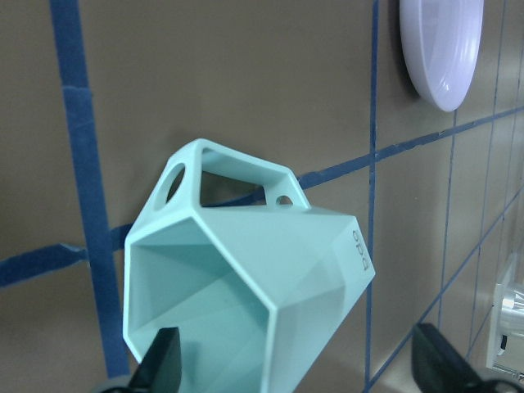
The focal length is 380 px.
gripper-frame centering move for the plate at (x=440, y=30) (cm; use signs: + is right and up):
(17.5, 20.8)
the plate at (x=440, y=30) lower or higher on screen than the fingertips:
higher
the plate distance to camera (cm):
40.6
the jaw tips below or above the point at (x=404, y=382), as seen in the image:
above
